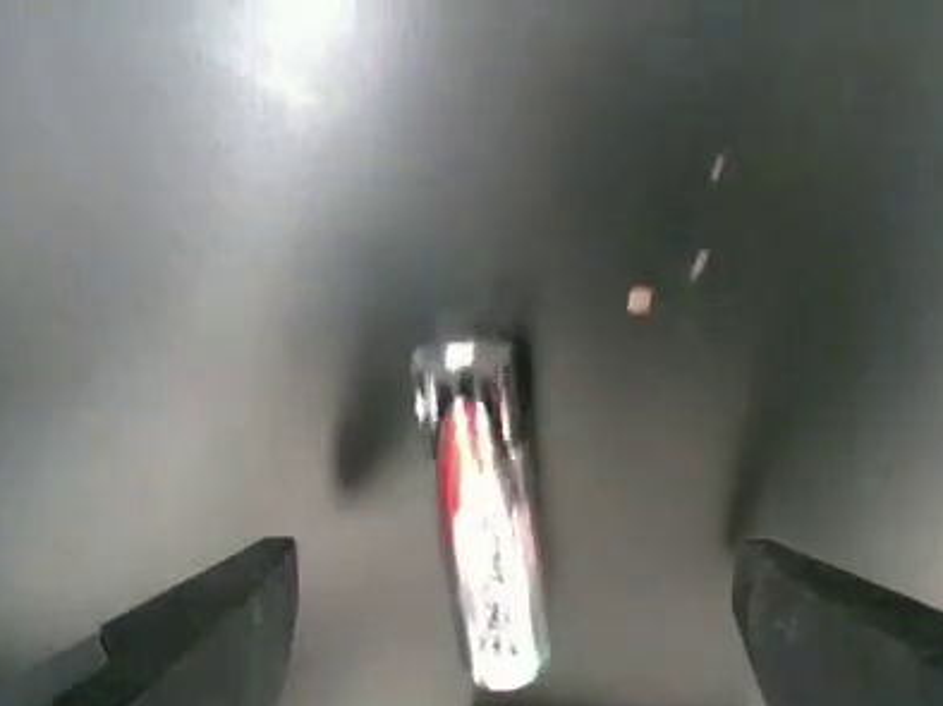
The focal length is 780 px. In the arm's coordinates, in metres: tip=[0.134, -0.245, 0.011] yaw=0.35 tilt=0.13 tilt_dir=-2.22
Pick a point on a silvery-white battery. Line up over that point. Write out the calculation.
Silvery-white battery: at (465, 369)
Spot straight below the gripper: (515, 547)
Offset right in the image ≈ -0.008 m
Offset up in the image ≈ 0.026 m
Image right, in the arm's axes = (cos(yaw), sin(yaw)) = (cos(0.35), sin(0.35)) = (0.939, 0.343)
Image up, in the arm's axes = (-sin(yaw), cos(yaw)) = (-0.343, 0.939)
Move = offset right × image right + offset up × image up = -0.008 × (0.939, 0.343) + 0.026 × (-0.343, 0.939) = (-0.016, 0.022) m
Goal = tip + move = (0.134, -0.245) + (-0.016, 0.022) = (0.118, -0.223) m
Distance to move = √((-0.016)² + 0.022²) = 0.027 m
Lined up before moving (within 0.02 m)? 0.027 ≥ 0.02, so no
